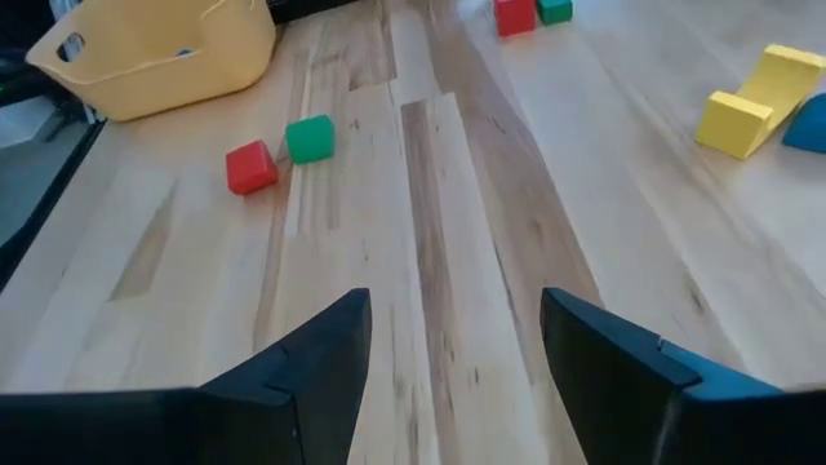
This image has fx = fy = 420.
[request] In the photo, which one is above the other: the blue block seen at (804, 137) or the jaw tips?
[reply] the blue block seen at (804, 137)
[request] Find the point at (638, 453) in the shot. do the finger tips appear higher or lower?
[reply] higher
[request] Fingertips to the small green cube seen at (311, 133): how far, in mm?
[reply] 241
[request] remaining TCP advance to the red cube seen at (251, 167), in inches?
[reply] 7.9
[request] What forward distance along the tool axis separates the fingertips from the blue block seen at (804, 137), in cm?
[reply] 13.1
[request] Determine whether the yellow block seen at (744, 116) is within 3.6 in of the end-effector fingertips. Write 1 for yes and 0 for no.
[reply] 0
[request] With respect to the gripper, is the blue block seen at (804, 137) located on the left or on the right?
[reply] right
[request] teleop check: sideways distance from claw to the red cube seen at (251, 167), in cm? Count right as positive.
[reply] -13.2
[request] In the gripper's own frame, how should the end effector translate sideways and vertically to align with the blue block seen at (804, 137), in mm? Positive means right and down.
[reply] [193, -25]
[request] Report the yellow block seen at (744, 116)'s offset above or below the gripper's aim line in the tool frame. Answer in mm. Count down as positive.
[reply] -36
